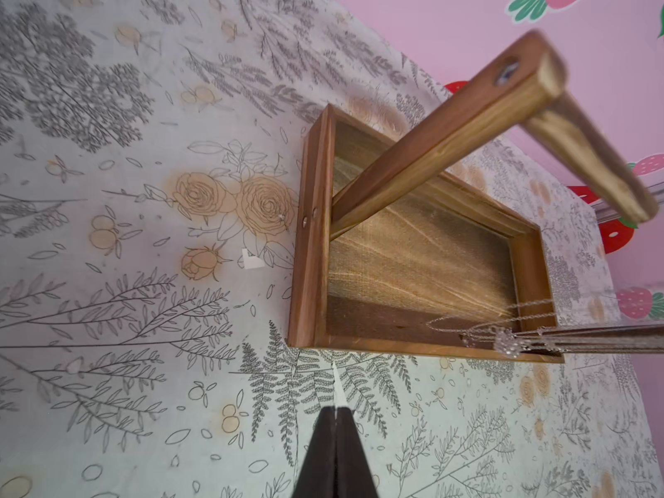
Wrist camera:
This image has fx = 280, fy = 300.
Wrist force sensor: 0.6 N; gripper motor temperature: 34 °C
**Question:** Estimate, in the real 3D scene, the distance from point (442, 17) to point (115, 318). Give it in cm. Tell me briefly.
**Answer:** About 39.8 cm apart.

**Question:** What's the straight distance from point (326, 198) over to the wooden tray near (311, 259) (cm)? Tell me briefly.
**Answer:** Around 3.6 cm.

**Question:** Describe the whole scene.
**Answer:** A wooden stand with a shallow, tray-like base and an upright post with a crossbar rests on a pale surface printed with line-drawn flowers and leaves. Thin chains with a sparkly cluster stretch in from the right, over the edge of the base. Behind is a pink background with strawberries, and dark gripper fingers point up from the bottom edge.

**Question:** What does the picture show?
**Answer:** A wooden stand with a tray-like base sits on a floral-patterned surface, with thin chains at the right and dark gripper fingers at the bottom.

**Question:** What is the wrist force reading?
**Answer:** The wrist force sensor reads 0.6 N.

**Question:** Say the depth of the wooden tray near (311, 259). Give it in cm. Tell me briefly.
**Answer:** 16.7 cm from the camera.

